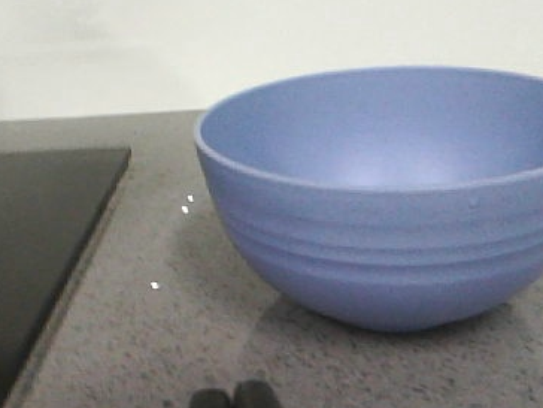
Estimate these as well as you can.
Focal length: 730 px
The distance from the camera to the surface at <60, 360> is 269 millimetres.
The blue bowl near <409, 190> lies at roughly 208 millimetres from the camera.
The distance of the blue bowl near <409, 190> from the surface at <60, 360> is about 147 millimetres.
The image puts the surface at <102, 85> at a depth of 575 millimetres.
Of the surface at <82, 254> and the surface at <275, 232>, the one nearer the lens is the surface at <275, 232>.
